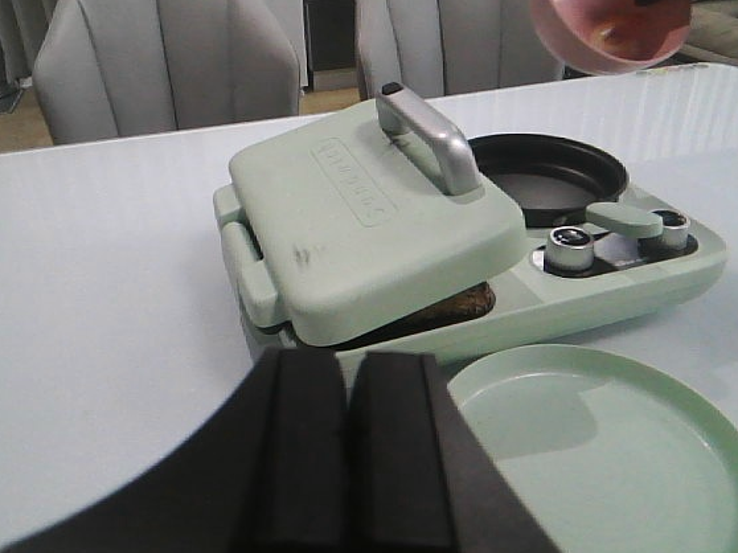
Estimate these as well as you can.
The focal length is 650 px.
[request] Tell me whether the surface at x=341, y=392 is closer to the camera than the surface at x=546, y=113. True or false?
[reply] True
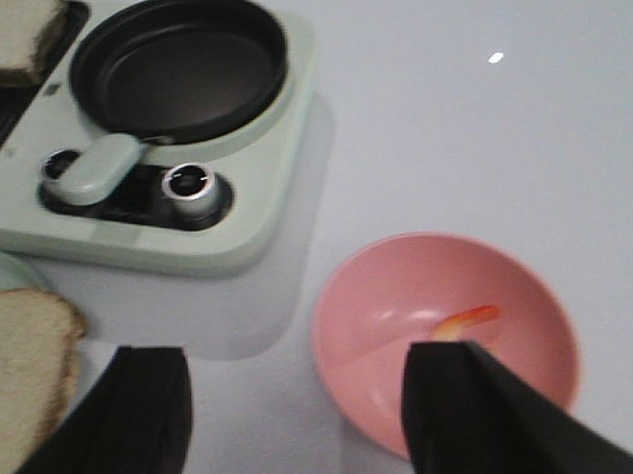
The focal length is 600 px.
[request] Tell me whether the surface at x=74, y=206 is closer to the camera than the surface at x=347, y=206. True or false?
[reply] True
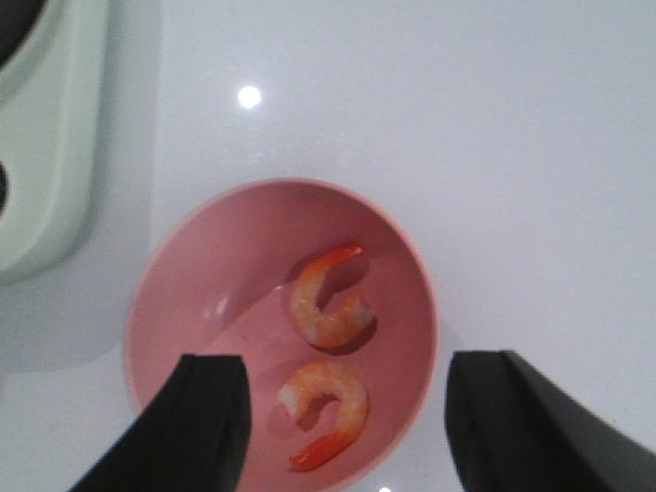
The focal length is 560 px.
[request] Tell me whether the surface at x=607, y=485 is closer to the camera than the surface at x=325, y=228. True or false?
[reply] True
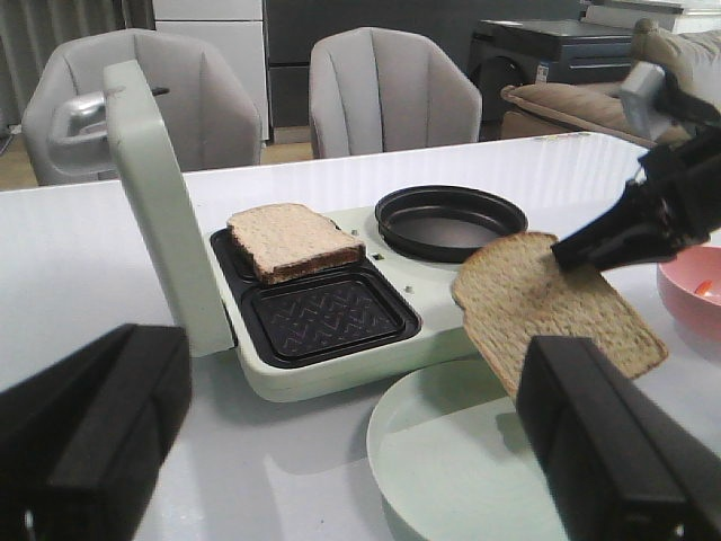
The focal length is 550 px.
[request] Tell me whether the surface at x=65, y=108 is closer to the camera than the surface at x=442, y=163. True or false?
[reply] True
